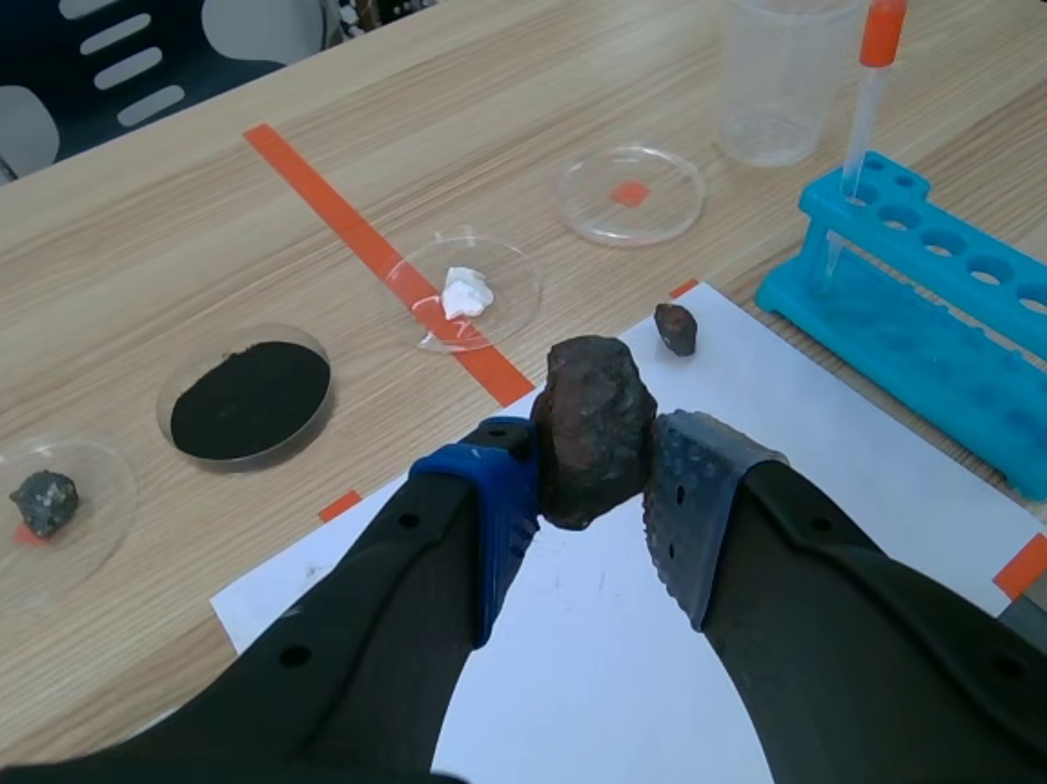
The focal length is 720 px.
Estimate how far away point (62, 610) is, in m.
0.30
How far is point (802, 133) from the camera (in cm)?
42.9
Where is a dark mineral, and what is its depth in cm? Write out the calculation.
Pixel: (592, 413)
Edges: (539, 432), (650, 432)
Size in pixels = 650 − 539 = 111 px
True size ≈ 2.1 cm
Distance = focal length × true size ÷ size in pixels = 720 × 2.1 ÷ 111 = 13.6 cm
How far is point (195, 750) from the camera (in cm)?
6.6
